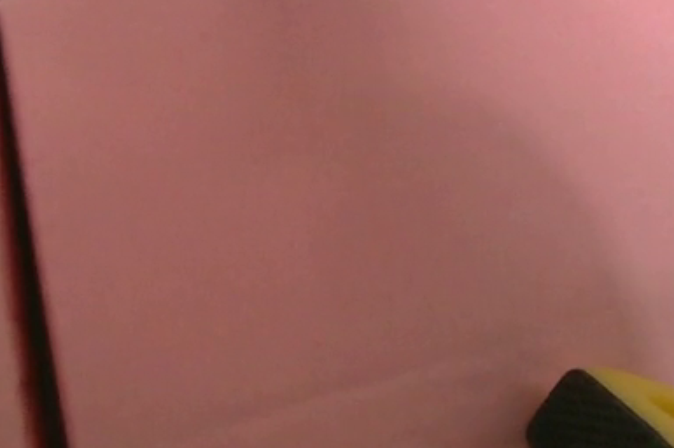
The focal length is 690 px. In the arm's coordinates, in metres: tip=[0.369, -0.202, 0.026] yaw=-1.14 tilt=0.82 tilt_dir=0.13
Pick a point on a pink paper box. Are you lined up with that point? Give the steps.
Pink paper box: pixel (293, 233)
Where the gripper would land if lowered vertically: (262, 409)
Error right in the picture ≈ -0.001 m
Error up in the picture ≈ 0.021 m
Picture right, in the arm's axes = (cos(yaw), sin(yaw)) = (cos(-1.14), sin(-1.14)) = (0.418, -0.909)
Picture up, in the arm's axes = (-sin(yaw), cos(yaw)) = (0.909, 0.418)
Move = error right × picture right + error up × picture up = -0.001 × (0.418, -0.909) + 0.021 × (0.909, 0.418) = (0.019, 0.010) m
Target = tip + move = (0.369, -0.202) + (0.019, 0.010) = (0.388, -0.192) m
Distance to move = √(0.019² + 0.010²) = 0.021 m
Lined up (within 0.02 m)? 0.021 ≥ 0.02, so no
